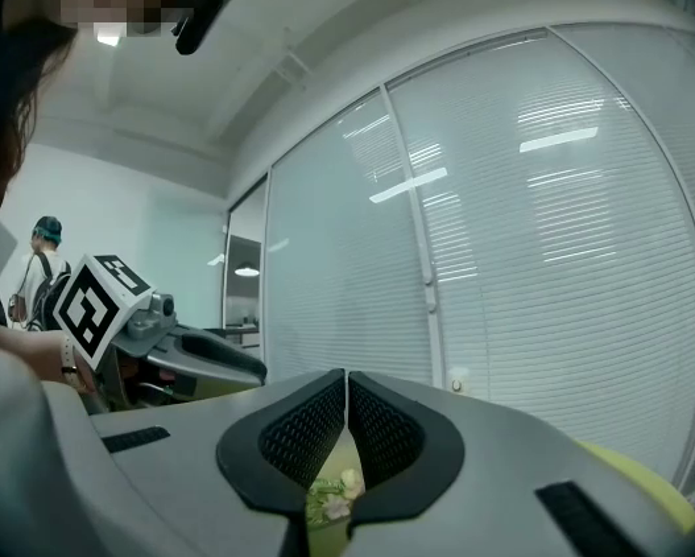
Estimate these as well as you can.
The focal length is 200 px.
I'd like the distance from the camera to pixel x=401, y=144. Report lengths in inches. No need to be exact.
32 in
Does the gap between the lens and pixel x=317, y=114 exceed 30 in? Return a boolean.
true
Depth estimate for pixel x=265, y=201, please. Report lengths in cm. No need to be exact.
142 cm
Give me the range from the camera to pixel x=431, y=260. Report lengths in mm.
693 mm
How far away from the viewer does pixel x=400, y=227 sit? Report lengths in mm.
777 mm
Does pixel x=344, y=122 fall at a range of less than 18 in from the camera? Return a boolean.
false
